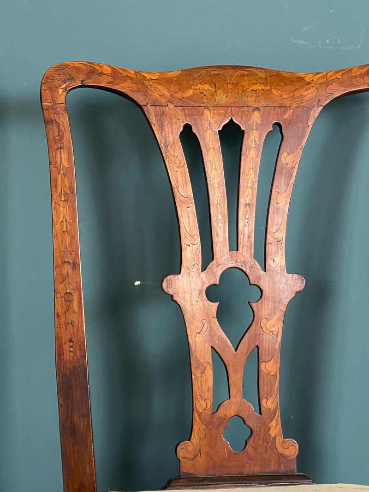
How far does the camera sit from the pierced opening at (x=265, y=190)? Answer in a sentence. The range from the camera to the pierced opening at (x=265, y=190) is 99.0 cm.
The point at (x=306, y=33) is how far from the camera? Answer in a sentence. The range from the camera to the point at (x=306, y=33) is 99.4 cm.
Say the depth of the point at (x=347, y=360). Answer in a sentence. The estimated depth of the point at (x=347, y=360) from the camera is 99.8 cm.
is the camera less than 120 cm away from the point at (x=201, y=388) Yep
Distance of the pierced opening at (x=265, y=190) relative to the point at (x=323, y=260)? Answer in a sentence. The point at (x=323, y=260) and the pierced opening at (x=265, y=190) are 11.6 cm apart.
Camera distance of the point at (x=323, y=260)? Answer in a sentence. The camera sees the point at (x=323, y=260) at a depth of 99.5 cm.
